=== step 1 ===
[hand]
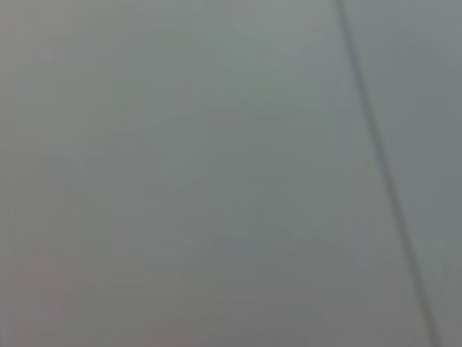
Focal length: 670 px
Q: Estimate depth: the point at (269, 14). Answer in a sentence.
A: The point at (269, 14) sits about 23.4 inches away.
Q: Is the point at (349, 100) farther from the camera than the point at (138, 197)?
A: yes
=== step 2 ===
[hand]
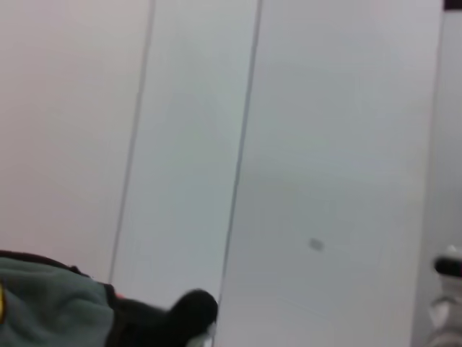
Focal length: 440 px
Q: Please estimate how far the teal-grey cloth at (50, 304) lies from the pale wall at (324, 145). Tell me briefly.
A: Somewhere around 28.0 inches.
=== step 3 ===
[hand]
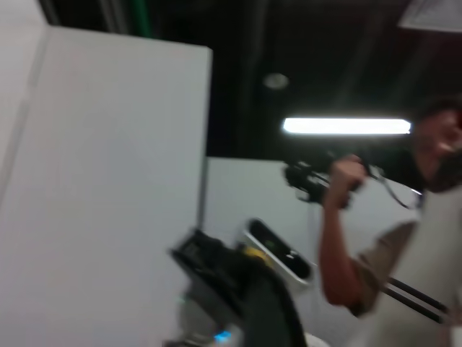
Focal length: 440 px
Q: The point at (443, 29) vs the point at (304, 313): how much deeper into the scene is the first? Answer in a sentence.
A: I'd say 77.1 inches.
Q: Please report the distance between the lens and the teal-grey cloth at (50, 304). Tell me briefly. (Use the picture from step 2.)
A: About 14.1 inches from the camera.
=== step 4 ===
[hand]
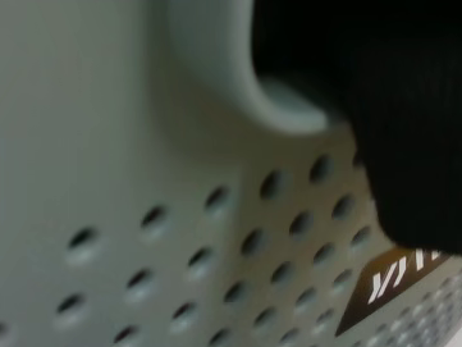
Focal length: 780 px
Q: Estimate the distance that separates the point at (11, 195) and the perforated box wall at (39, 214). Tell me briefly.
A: Best guess: 0.2 inches.
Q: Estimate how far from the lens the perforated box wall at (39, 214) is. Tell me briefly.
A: Maybe 3.1 inches.
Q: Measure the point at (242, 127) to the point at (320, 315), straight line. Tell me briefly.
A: Just about 2.4 inches.
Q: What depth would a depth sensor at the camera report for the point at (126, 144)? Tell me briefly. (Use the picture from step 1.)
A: 18.4 inches, roughly.
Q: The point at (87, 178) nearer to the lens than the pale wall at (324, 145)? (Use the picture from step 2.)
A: yes
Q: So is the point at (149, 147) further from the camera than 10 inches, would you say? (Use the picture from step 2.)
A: yes
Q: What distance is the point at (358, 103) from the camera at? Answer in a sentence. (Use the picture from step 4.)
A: The camera is 3.4 inches from the point at (358, 103).
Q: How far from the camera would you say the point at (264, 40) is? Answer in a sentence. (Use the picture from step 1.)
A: It's 22.9 inches away.
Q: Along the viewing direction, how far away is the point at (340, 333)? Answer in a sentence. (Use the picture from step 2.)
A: The depth is 35.3 inches.
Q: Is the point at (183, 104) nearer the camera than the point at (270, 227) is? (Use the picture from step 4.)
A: yes
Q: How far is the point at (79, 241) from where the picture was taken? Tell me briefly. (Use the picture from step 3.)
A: 33.5 inches or so.
